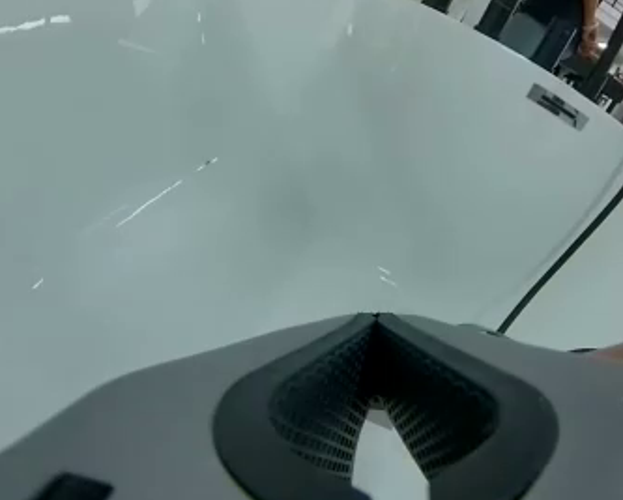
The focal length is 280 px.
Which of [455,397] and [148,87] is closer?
[455,397]

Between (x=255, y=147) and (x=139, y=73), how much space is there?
250mm

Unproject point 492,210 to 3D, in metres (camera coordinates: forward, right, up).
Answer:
(0.398, 0.294, 0.054)

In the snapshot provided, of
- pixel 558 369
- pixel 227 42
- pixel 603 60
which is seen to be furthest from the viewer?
pixel 227 42

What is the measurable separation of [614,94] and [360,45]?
250.0 centimetres

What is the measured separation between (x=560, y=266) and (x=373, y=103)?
443 millimetres

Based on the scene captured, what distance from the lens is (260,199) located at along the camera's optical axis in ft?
1.807

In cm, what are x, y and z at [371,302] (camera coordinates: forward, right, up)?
(53.2, 10.9, -10.1)

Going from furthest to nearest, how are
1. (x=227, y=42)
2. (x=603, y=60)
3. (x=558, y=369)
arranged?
(x=227, y=42), (x=603, y=60), (x=558, y=369)

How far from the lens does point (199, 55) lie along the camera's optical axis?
44.4 cm

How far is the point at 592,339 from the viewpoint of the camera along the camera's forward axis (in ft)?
1.392

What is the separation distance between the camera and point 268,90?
0.452 m

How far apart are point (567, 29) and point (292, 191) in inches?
21.62

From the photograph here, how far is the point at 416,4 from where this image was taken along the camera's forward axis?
29.4 cm

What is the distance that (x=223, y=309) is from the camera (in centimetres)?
45.0

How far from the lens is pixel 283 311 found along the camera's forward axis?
18.91 inches

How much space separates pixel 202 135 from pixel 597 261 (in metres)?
0.790

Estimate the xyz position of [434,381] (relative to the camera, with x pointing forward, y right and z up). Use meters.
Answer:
(0.079, 0.035, -0.041)

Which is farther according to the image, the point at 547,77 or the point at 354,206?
the point at 354,206

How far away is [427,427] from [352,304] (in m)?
0.445

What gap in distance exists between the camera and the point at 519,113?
1.014 ft

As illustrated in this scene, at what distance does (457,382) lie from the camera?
2.73 inches

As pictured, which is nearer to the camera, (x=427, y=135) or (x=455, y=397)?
(x=455, y=397)
